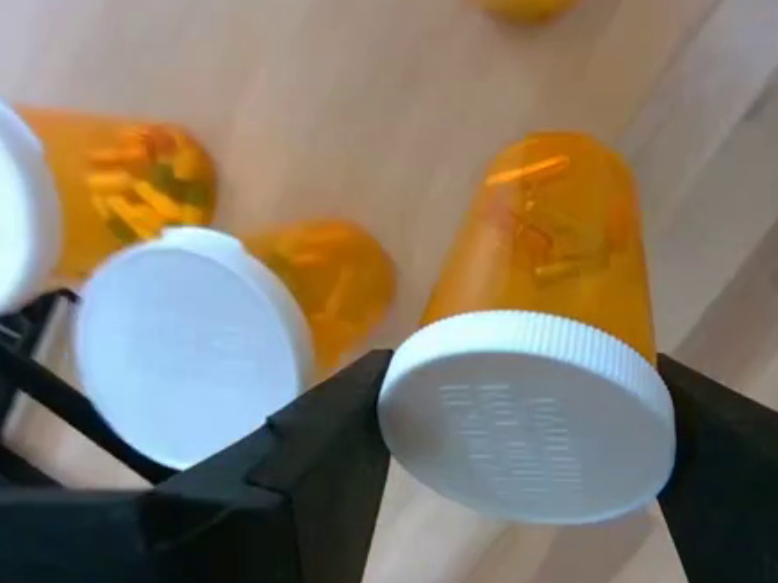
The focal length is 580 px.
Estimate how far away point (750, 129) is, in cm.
27.6
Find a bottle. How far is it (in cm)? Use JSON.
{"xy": [529, 409], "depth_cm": 8.2}
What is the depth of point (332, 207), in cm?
16.8
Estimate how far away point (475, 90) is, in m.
0.154
